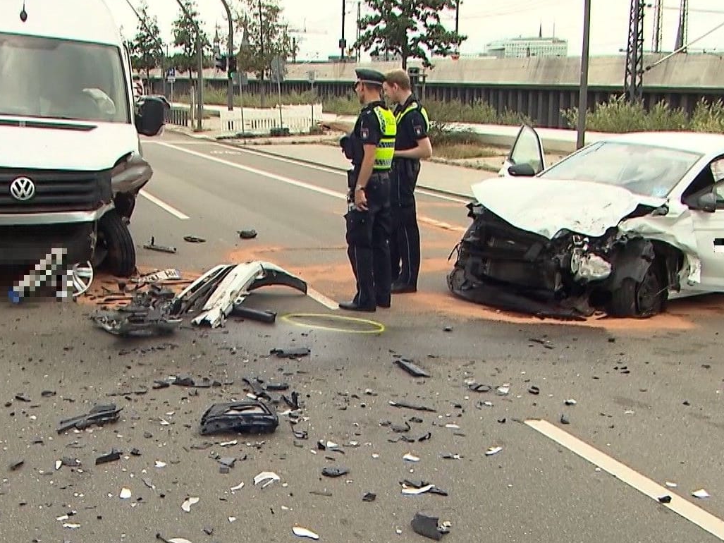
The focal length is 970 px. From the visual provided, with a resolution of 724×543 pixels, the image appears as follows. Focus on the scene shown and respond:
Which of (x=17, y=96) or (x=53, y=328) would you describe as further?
(x=17, y=96)

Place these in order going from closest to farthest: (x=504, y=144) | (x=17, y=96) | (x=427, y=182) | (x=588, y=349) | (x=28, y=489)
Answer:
(x=28, y=489) < (x=588, y=349) < (x=17, y=96) < (x=427, y=182) < (x=504, y=144)

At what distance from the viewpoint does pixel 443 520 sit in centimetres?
412

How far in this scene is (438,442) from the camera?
197 inches

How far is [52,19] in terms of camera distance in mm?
9196

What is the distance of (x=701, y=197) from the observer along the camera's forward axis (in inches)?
315

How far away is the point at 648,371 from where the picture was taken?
21.0 ft

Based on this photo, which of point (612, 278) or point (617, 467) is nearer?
point (617, 467)

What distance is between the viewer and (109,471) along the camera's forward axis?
14.8 ft

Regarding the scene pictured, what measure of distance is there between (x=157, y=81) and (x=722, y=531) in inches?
3008

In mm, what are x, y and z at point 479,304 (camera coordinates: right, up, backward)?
(996, -282, -8264)

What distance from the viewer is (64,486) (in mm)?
4320

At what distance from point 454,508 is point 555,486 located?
562 millimetres

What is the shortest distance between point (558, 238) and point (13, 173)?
4255mm

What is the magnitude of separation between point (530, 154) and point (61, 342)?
16.5ft

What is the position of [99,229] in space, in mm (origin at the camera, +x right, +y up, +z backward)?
(-2332, 373, -8577)

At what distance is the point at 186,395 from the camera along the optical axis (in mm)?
5570

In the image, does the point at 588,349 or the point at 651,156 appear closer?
the point at 588,349

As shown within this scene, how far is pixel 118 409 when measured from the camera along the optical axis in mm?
5283

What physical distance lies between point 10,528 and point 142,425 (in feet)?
3.98

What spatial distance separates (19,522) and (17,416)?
132cm

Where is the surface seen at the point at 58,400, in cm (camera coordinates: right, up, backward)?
(-170, -72, -543)

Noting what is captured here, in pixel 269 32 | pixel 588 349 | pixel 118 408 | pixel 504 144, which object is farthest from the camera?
pixel 269 32
